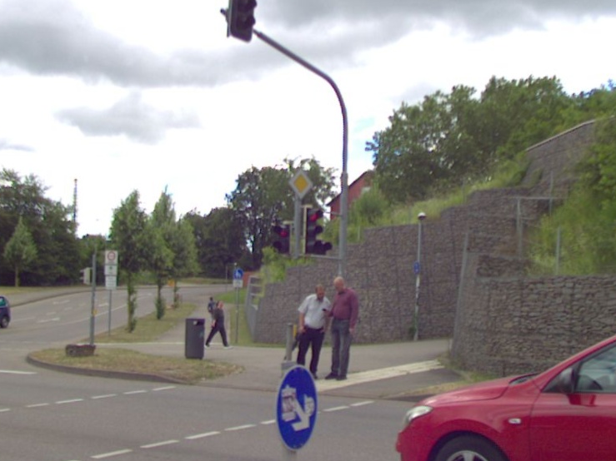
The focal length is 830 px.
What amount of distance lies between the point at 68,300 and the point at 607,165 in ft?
212

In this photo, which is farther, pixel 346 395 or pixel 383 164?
pixel 383 164

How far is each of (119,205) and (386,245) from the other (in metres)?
15.3

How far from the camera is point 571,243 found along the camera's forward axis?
57.9ft

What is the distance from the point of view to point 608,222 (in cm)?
1778

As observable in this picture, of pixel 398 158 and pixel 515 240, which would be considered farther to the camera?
pixel 398 158

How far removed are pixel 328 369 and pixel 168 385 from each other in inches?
118

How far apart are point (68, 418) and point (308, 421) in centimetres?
307

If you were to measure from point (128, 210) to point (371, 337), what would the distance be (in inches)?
596

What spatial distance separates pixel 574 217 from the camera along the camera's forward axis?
19716 millimetres

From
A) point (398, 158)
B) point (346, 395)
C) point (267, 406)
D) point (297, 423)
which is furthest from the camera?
point (398, 158)

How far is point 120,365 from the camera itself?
55.6 feet

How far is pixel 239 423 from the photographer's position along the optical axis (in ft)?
32.1

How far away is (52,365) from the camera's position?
1866 cm

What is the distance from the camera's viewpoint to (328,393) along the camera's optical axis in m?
13.2

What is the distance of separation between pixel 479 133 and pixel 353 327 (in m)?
62.4

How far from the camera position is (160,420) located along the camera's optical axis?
401 inches

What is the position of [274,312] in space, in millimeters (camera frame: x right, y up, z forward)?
(-1263, -2926, 30262)

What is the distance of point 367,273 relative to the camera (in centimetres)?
2786

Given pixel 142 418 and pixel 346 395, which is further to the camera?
pixel 346 395

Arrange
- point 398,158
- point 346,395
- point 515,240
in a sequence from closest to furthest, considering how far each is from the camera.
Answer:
point 346,395 < point 515,240 < point 398,158

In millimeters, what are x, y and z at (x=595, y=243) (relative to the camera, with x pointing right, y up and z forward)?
(5251, -264, 15816)

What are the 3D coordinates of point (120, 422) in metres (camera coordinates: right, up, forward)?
(-2.31, -2.29, 9.93)
